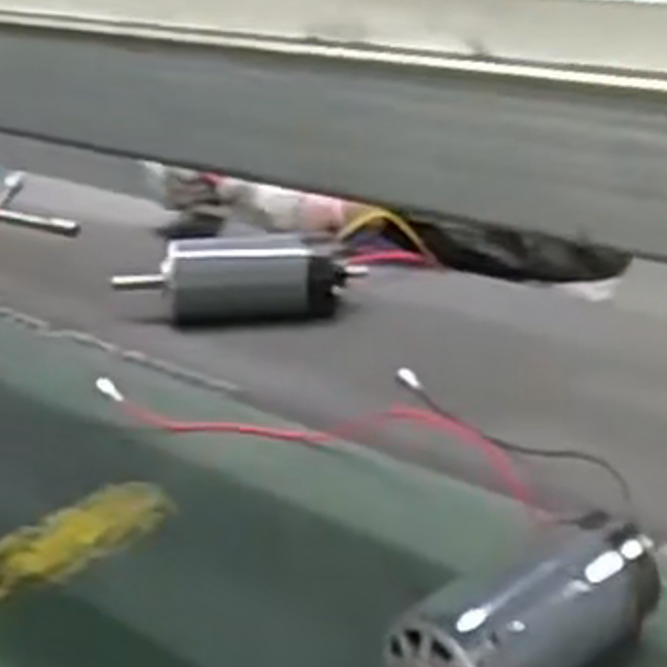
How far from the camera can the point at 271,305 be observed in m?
1.179

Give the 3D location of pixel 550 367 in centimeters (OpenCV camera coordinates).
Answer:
(16.7, 2.6, 105.3)

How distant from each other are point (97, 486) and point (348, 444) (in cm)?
18.0

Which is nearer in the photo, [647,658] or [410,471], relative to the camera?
[647,658]

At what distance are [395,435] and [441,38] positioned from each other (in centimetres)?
65.1

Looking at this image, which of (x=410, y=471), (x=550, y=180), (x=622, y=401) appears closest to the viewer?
(x=550, y=180)

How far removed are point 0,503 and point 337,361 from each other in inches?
11.74

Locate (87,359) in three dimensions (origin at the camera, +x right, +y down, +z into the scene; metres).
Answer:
(-0.201, 0.022, 1.085)

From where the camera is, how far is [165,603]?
79.5cm

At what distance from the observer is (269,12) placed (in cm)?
34.7

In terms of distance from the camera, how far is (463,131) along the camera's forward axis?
319 millimetres

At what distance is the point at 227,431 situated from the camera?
0.974 metres

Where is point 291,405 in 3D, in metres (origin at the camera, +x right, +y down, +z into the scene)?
(-0.032, 0.054, 1.017)

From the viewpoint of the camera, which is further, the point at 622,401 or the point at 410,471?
the point at 622,401

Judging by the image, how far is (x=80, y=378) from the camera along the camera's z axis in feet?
3.436

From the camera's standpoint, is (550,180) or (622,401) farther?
(622,401)

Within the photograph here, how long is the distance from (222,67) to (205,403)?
2.186ft

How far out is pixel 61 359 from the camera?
1093mm

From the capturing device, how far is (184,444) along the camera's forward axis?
971 mm

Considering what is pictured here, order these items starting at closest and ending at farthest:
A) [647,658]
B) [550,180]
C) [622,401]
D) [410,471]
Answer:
[550,180] < [647,658] < [410,471] < [622,401]

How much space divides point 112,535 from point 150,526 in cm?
2.6

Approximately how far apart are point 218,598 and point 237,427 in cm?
20.9

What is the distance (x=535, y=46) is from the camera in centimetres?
30.2
